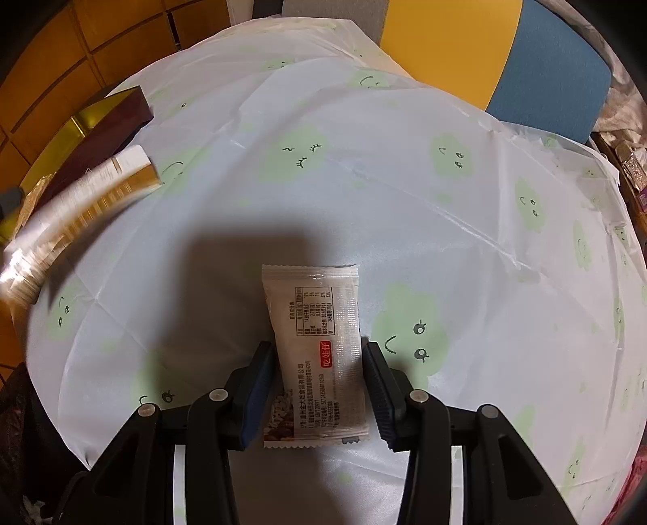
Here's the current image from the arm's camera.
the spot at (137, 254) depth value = 14.0 centimeters
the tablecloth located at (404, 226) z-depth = 14.7 centimeters
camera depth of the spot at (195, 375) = 11.4 centimeters
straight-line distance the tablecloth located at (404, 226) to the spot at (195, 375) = 15.1 centimeters
